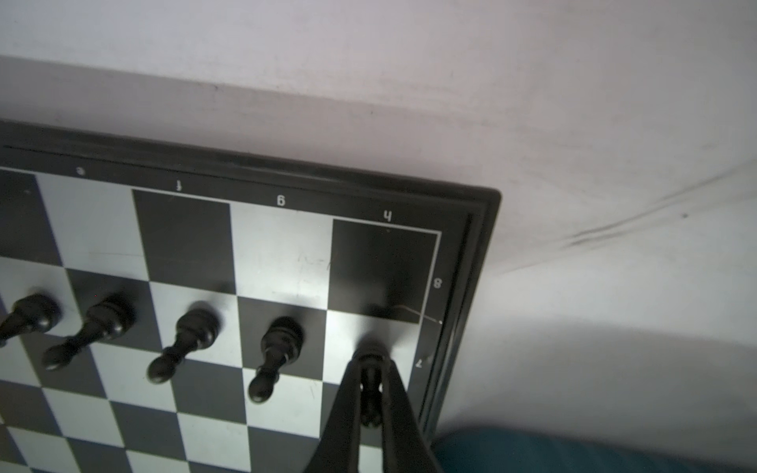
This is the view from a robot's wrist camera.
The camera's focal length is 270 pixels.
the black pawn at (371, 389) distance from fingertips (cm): 0.6
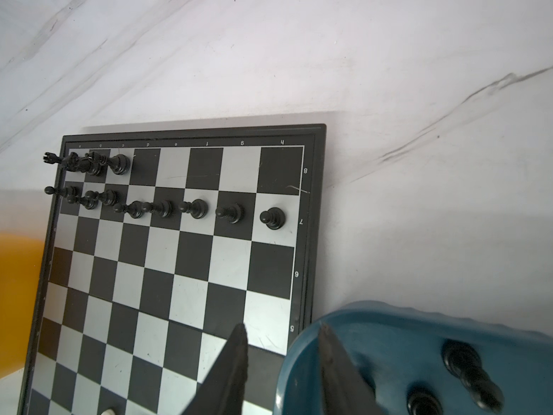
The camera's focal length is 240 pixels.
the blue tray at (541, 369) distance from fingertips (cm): 15.8
